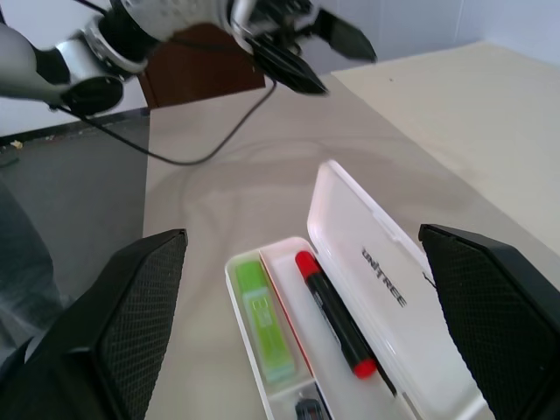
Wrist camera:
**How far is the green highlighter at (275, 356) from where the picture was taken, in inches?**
10.2in.

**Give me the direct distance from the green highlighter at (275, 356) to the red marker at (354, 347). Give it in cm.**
6.0cm.

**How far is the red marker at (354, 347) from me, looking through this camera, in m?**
0.251m.

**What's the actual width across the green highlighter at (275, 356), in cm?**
2.3cm.

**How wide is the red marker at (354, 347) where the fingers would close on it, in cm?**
1.8cm.

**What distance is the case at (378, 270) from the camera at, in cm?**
24.7cm.

